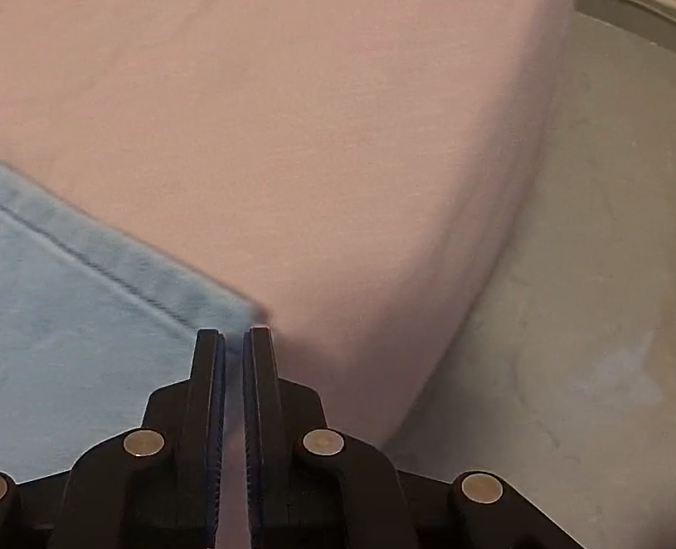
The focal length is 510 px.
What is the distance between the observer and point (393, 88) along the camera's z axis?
16.8 centimetres

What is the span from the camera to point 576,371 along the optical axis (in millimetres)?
583

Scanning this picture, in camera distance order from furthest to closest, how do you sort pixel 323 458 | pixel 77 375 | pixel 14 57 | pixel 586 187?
1. pixel 586 187
2. pixel 14 57
3. pixel 77 375
4. pixel 323 458

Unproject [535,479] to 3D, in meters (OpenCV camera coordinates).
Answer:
(0.242, 0.245, 0.543)

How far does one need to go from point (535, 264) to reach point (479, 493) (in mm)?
612

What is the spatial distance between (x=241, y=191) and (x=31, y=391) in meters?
0.095

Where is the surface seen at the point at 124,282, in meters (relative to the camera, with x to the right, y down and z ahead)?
(-0.066, 0.003, 0.148)

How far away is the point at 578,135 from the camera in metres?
0.686

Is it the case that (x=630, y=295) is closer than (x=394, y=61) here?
No

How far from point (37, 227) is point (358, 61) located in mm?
133

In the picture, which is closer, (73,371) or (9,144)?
(73,371)

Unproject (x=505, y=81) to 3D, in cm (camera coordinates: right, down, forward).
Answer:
(6.3, -6.7, 17.0)

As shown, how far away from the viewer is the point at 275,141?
0.165m

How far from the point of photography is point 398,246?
0.150 meters

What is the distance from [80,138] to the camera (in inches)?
7.20

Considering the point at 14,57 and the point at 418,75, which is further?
the point at 14,57

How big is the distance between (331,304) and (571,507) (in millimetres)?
549

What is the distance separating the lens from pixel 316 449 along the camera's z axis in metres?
0.079

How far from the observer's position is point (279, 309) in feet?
0.469

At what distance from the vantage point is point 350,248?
0.487 ft

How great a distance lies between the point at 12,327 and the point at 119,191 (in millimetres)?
62

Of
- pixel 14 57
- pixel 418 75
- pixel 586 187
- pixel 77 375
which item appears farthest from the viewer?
pixel 586 187

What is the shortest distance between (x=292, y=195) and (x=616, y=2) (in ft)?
2.680
